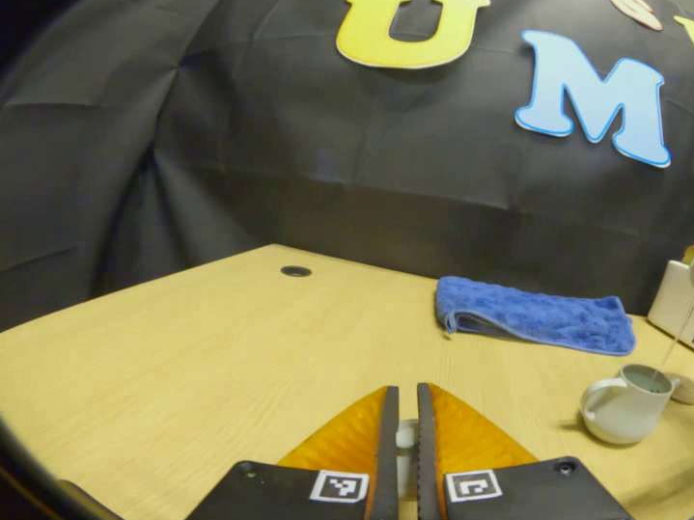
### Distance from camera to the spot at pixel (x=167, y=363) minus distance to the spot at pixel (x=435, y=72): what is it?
-0.284m

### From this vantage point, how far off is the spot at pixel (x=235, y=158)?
0.656m

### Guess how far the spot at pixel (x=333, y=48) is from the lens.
0.533m

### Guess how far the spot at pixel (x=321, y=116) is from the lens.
0.591m

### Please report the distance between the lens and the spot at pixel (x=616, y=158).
0.424m

